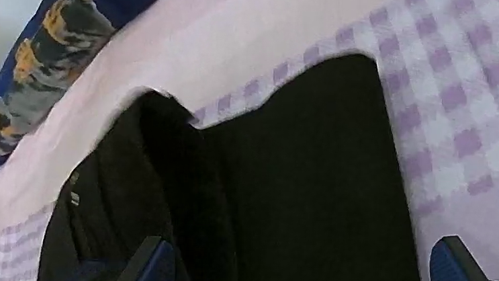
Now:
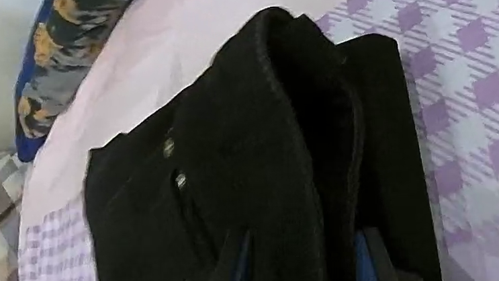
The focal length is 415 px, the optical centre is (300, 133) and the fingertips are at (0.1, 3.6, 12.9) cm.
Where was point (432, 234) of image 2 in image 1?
[406, 208]
